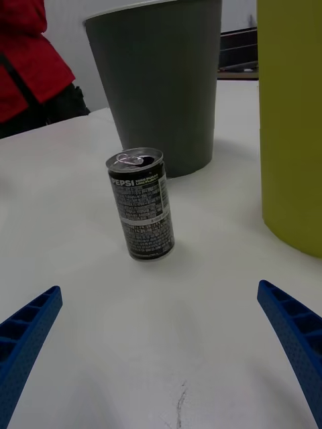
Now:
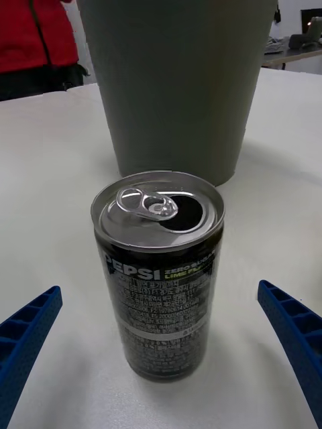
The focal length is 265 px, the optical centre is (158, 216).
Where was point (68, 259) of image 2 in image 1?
[96, 216]
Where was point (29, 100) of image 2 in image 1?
[59, 125]
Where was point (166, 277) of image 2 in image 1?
[136, 184]
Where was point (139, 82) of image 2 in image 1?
[135, 106]
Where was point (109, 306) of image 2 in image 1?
[120, 235]
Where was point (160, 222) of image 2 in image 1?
[134, 165]
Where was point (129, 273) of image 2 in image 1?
[122, 184]
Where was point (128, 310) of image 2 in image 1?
[124, 208]
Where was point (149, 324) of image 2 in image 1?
[134, 214]
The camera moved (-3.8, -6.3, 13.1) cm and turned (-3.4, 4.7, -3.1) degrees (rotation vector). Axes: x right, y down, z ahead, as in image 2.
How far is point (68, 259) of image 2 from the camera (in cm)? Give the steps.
In image 1: (96, 216)
Lens distortion: small
Without the rotation = (96, 216) rotated by (3.4, -4.7, 3.1) degrees = (73, 196)
Shift in y = 196 − 259 = -63 px
Pixels from centre = 196 − 216 = -20 px
Depth = (focal length × move down − pixels from centre × move ahead) / shift = (265 × (-6.3) − (-20) × 13.1) / (-63) = (-1669.5 − (-262)) / (-63) = -1407.5 / (-63) = 22.3 cm
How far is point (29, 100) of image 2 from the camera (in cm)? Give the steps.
In image 1: (59, 125)
Lens distortion: small
Without the rotation = (59, 125) rotated by (3.4, -4.7, 3.1) degrees = (37, 97)
Shift in x = 37 − 29 = 8 px, too small to triangulate
Depth by eye ≈ 69.0 cm
